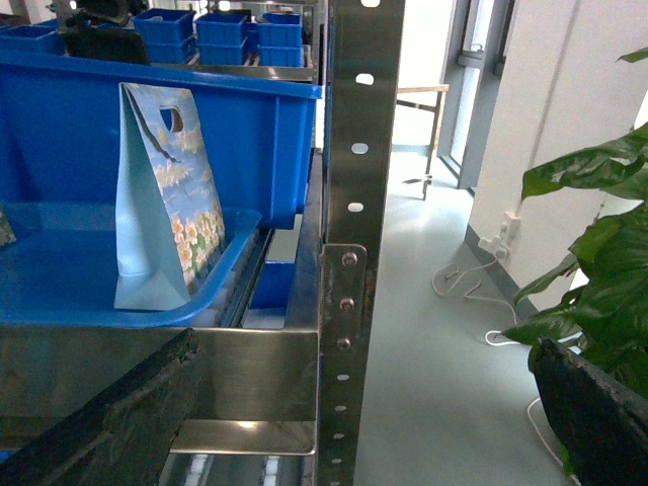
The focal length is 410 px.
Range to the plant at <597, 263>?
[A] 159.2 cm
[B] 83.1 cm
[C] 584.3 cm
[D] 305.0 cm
[B] 83.1 cm
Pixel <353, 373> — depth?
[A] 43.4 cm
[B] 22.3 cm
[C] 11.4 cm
[A] 43.4 cm
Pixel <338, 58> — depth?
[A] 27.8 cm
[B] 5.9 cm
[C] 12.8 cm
[A] 27.8 cm
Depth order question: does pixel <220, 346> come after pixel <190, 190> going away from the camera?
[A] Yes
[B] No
[B] No
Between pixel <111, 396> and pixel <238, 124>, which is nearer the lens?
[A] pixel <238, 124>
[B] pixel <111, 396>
[B] pixel <111, 396>
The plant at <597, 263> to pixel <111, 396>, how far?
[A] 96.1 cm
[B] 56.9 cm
[A] 96.1 cm
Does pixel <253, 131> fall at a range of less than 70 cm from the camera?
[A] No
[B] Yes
[B] Yes
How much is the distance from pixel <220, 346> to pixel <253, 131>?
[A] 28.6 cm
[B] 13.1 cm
[A] 28.6 cm
